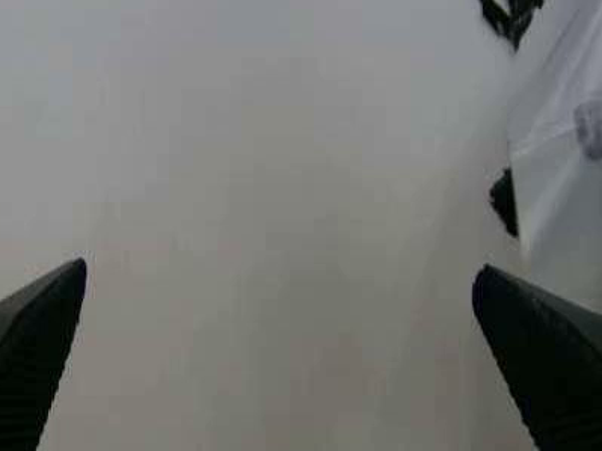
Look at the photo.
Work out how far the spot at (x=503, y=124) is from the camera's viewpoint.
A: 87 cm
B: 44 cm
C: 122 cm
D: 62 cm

B

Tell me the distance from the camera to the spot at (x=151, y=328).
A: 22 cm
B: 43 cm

B

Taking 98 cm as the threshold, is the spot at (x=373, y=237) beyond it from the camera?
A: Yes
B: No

B

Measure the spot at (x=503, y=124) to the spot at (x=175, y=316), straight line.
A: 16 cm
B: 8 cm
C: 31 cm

C

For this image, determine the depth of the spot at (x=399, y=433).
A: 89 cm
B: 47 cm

B

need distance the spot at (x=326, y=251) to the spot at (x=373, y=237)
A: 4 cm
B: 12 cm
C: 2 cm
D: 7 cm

A

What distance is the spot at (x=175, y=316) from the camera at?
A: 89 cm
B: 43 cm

B

